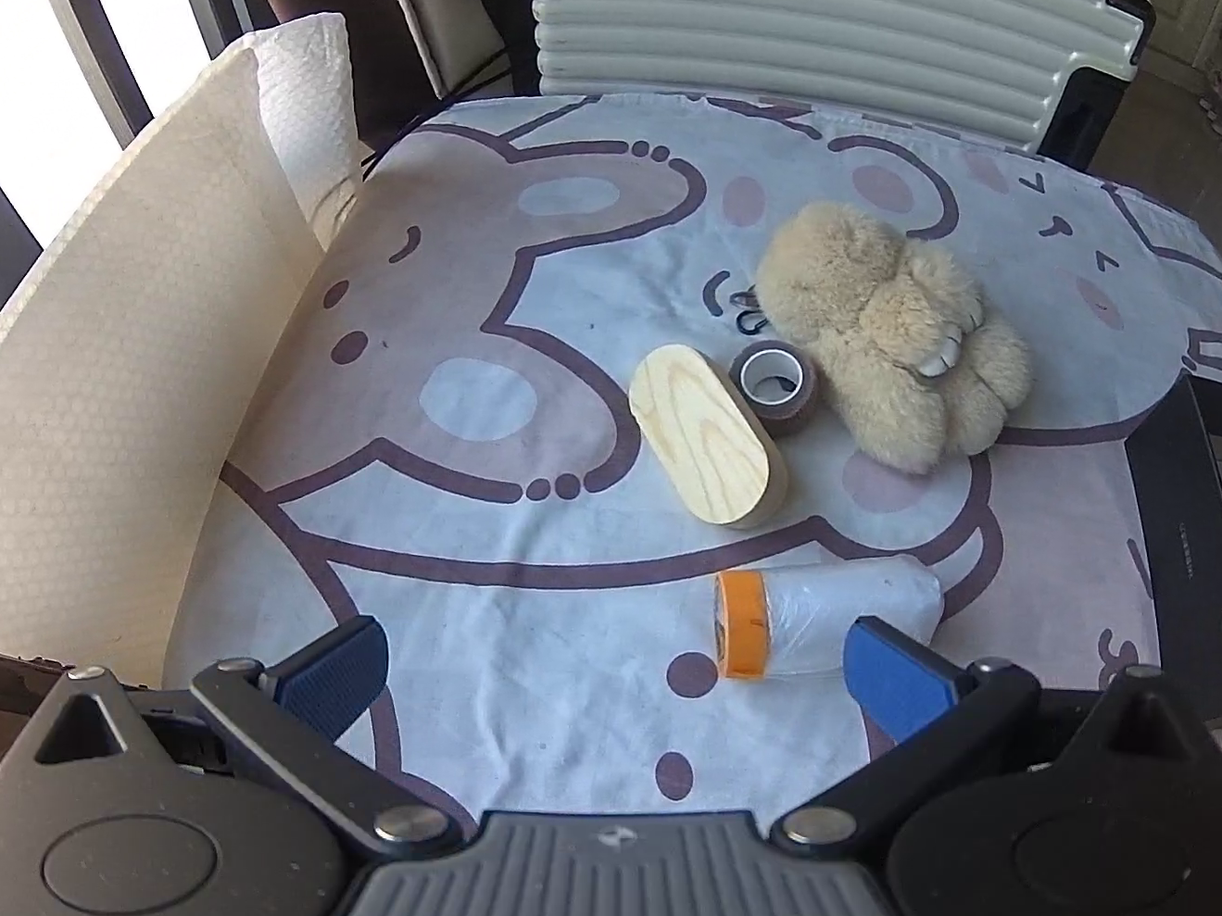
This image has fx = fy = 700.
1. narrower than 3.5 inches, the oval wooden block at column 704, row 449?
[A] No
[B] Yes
B
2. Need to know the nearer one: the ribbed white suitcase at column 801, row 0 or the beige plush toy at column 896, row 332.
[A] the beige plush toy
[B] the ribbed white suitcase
A
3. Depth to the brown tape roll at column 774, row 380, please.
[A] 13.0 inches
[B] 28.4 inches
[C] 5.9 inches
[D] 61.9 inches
A
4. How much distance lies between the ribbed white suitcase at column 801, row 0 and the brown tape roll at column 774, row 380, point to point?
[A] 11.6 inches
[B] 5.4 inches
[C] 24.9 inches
A
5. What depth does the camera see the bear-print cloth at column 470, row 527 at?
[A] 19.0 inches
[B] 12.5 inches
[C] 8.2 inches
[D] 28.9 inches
B
